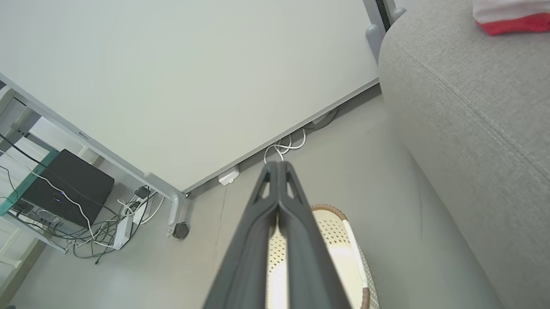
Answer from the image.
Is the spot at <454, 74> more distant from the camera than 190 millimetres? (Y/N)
Y
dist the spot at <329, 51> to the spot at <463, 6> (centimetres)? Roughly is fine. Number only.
43
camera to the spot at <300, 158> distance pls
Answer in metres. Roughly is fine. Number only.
0.85
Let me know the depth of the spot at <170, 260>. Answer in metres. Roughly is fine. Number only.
0.91
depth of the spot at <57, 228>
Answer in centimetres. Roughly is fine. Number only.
163
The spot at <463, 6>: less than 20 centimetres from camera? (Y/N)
N
